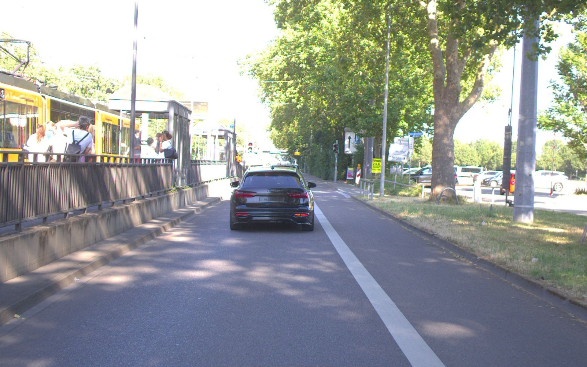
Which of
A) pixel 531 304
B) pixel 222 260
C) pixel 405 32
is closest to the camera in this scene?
pixel 531 304

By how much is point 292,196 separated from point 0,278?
435 inches

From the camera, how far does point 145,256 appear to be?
16429 millimetres

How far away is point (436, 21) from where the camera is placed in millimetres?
46069

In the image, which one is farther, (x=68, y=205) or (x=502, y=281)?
(x=68, y=205)

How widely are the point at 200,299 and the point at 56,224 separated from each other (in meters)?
3.40

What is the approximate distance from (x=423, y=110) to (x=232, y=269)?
4788cm

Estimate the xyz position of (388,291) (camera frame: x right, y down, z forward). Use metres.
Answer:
(1.14, 1.31, 12.40)

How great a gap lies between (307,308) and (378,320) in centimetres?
108

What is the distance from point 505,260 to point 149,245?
6.65 meters

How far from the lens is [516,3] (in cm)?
2124

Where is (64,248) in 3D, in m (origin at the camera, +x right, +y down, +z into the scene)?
(-3.07, 0.92, 14.12)

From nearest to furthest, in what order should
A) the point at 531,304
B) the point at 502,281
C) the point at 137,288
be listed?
the point at 531,304, the point at 137,288, the point at 502,281

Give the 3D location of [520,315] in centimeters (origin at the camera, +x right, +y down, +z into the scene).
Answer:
(232, 137, 1063)

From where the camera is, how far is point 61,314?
10226mm

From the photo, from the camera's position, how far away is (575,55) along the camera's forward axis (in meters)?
59.2

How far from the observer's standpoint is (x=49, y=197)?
1378cm

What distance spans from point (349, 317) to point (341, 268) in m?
4.81

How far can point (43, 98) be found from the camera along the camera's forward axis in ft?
107

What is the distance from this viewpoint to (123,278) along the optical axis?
13296 mm

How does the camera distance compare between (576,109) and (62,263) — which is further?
(576,109)

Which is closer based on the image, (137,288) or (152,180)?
(137,288)

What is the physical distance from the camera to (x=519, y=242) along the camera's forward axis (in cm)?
1861
